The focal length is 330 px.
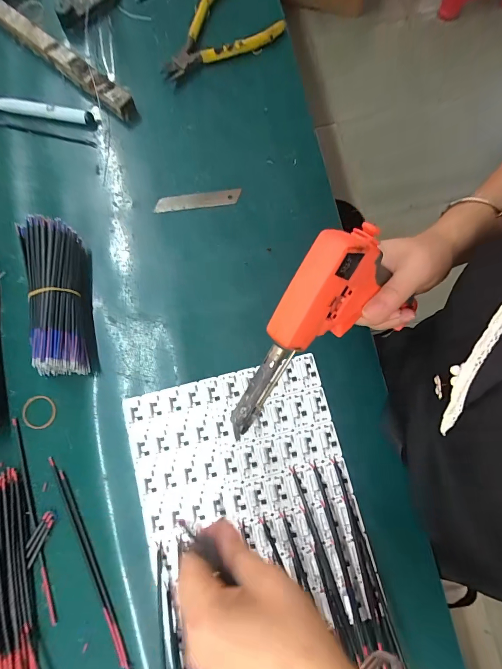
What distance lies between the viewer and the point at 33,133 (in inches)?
15.33

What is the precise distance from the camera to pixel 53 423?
12.60 inches

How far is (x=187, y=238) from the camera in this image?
14.70 inches

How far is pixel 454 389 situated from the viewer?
7.75 inches

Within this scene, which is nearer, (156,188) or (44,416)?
(44,416)

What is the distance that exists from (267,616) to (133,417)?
21.3 centimetres

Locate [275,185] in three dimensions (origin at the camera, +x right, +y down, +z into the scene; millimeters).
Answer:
(26, -161, 391)

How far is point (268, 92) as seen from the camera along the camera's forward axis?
0.406 metres

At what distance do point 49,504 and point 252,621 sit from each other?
0.240m

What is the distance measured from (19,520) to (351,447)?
0.321 metres

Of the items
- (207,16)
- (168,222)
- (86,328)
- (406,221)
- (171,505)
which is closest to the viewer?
(171,505)

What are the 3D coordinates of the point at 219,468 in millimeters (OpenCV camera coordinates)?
(-30, 131, 308)

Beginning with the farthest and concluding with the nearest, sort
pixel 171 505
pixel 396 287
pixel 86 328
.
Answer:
pixel 86 328 → pixel 171 505 → pixel 396 287

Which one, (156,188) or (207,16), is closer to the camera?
(156,188)

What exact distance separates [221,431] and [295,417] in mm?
74

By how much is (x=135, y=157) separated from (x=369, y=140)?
54.83 inches

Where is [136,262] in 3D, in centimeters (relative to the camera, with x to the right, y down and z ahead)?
(-12.3, -7.3, 36.1)

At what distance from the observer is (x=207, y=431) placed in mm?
317

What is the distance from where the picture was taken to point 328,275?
0.222 metres

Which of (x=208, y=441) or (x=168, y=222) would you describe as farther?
(x=168, y=222)

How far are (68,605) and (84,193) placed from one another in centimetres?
41.1

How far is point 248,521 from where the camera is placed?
11.62 inches

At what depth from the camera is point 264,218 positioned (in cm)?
37.6
